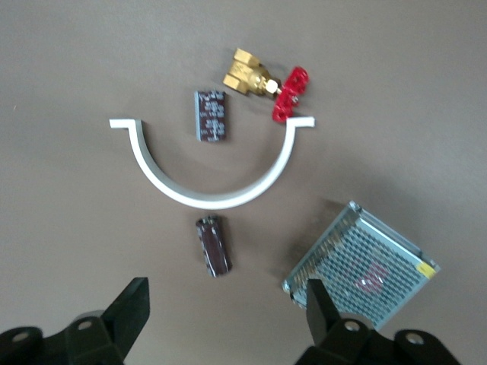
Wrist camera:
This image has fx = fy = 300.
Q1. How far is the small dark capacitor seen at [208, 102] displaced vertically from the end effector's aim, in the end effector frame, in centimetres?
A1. Up by 13.0 cm.

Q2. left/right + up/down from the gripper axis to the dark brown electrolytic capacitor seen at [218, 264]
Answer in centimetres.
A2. Left by 1.9 cm, down by 3.7 cm.

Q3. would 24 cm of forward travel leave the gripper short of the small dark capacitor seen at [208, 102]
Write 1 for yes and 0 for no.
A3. 0

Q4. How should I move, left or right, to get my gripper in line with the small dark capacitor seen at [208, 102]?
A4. Left.

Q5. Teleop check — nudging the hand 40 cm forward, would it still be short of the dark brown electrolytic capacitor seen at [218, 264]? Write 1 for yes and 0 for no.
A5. 0

